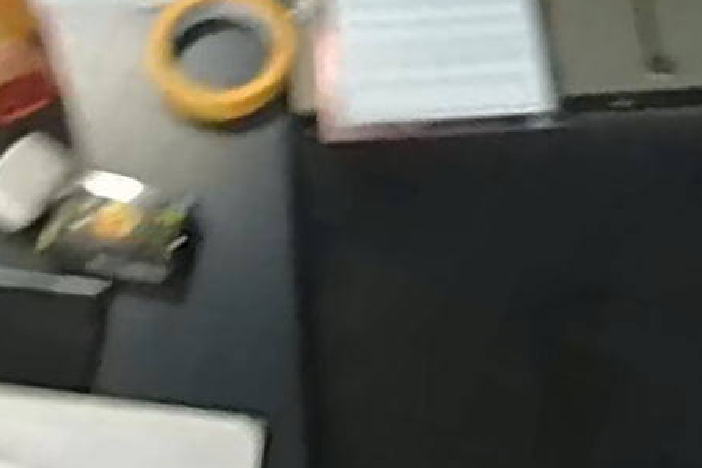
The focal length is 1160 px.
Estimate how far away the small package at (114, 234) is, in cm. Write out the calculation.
Edges: (47, 217), (185, 261)
True size ≈ 9.2 cm
Size in the image = √((185 - 47)² + (261 - 217)²) = 145 px
Depth = focal length · true size / size in the image = 1160 · 9.2 / 145 = 73.6 cm
